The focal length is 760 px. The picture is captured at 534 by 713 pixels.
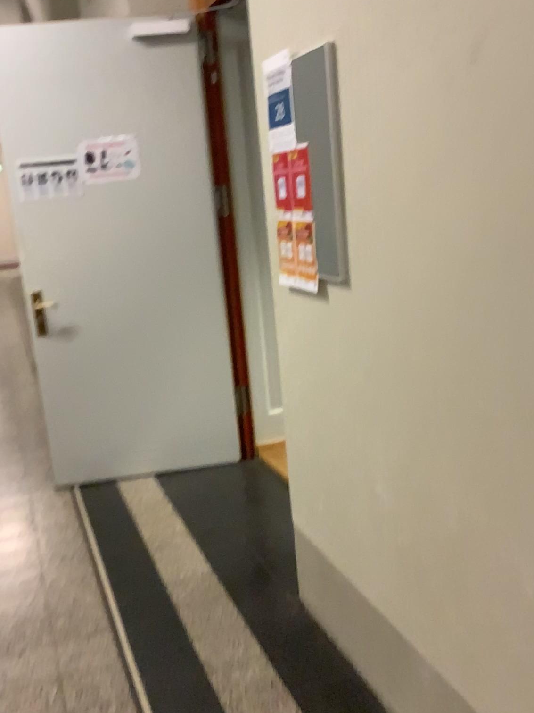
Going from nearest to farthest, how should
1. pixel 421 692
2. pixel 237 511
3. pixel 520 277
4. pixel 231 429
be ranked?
1. pixel 520 277
2. pixel 421 692
3. pixel 237 511
4. pixel 231 429

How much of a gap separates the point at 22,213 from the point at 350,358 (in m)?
2.34

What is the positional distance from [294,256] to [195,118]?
5.71 feet

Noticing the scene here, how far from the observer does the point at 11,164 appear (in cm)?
371

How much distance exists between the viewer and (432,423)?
5.73 ft

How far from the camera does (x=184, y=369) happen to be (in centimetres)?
408

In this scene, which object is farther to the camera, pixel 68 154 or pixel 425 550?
pixel 68 154

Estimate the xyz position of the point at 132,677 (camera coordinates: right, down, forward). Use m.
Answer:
(-0.42, 1.01, 2.39)

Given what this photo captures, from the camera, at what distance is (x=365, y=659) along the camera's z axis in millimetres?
2336

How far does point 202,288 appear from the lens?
157 inches

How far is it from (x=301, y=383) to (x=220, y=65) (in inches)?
82.2

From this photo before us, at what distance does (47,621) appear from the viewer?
8.99ft

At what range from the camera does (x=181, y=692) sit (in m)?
2.31

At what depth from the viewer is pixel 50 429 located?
13.3ft

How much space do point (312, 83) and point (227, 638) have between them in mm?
1779

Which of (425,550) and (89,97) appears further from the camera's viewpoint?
(89,97)

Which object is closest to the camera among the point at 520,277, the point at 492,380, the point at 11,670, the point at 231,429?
the point at 520,277

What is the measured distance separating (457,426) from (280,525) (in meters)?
1.81

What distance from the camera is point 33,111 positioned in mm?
3665

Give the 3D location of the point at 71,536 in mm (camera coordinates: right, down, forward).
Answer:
(-883, 811, 3415)

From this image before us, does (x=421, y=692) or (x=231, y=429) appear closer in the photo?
(x=421, y=692)

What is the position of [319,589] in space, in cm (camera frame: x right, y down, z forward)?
(17, 78, 256)

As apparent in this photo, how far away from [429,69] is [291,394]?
135 cm
